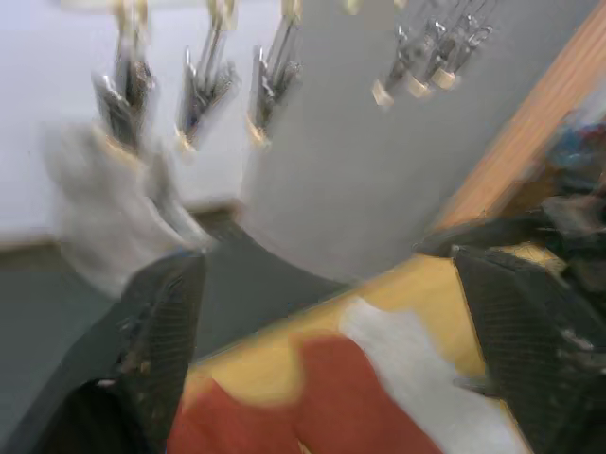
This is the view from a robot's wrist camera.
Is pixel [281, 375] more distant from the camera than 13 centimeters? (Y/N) Y
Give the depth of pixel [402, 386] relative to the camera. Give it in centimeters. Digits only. 30.2
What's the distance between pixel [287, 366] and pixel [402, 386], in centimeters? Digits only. 9.8
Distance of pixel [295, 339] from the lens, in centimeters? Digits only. 30.9
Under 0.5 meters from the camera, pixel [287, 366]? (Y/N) Y
